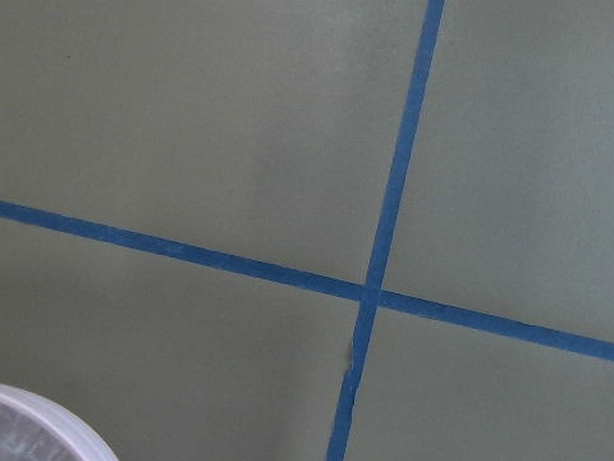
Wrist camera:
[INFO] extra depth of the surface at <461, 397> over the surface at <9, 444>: 47 mm
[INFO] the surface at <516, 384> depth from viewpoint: 345 mm
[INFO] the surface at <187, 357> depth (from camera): 353 mm
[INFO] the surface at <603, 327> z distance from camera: 345 mm
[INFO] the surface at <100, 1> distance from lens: 374 mm
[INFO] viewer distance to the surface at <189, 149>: 364 mm
